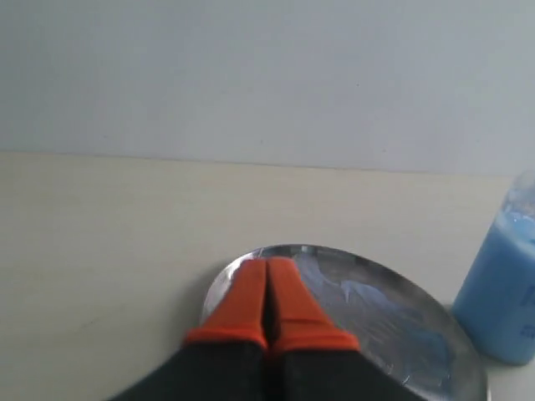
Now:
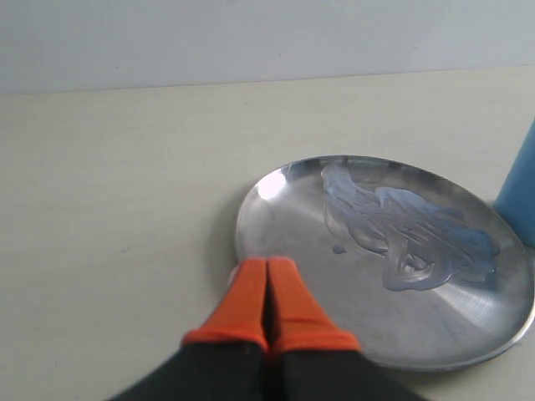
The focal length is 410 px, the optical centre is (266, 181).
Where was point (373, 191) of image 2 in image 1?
[339, 284]
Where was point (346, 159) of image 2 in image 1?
[316, 249]
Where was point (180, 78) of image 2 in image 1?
[164, 154]
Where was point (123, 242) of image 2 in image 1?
[85, 316]
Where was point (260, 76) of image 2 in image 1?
[241, 160]
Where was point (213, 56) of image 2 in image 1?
[199, 138]
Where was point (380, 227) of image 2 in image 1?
[344, 322]
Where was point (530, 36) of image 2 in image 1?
[486, 152]
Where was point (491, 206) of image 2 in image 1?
[448, 311]
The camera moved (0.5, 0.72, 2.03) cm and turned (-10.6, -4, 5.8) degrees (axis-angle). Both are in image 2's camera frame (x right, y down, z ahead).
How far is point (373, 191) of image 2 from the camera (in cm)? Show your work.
Same point in image 1: (339, 284)
Lens distortion: small
With the camera's turn undone = (339, 284) rotated by (10.6, 4, -5.8) degrees = (373, 198)
Shift in y = 198 − 191 = 7 px, too small to triangulate
Depth ≈ 43.9 cm
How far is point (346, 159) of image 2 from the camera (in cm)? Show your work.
Same point in image 1: (316, 249)
Lens distortion: small
With the camera's turn undone = (316, 249) rotated by (10.6, 4, -5.8) degrees = (347, 166)
Shift in y = 166 − 159 = 7 px, too small to triangulate
Depth ≈ 46.9 cm
